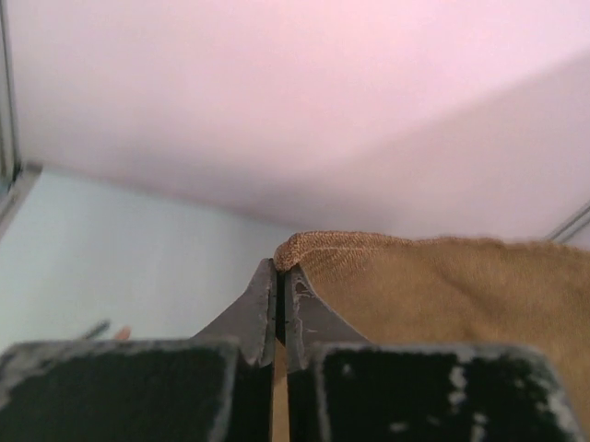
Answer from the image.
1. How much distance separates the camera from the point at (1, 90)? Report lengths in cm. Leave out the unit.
61.5
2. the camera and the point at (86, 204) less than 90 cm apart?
Yes
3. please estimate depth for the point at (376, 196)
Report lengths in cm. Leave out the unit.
84.4
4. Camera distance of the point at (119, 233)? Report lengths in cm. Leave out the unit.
69.7
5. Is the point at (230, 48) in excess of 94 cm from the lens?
No
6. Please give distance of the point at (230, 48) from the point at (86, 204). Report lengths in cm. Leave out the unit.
38.1
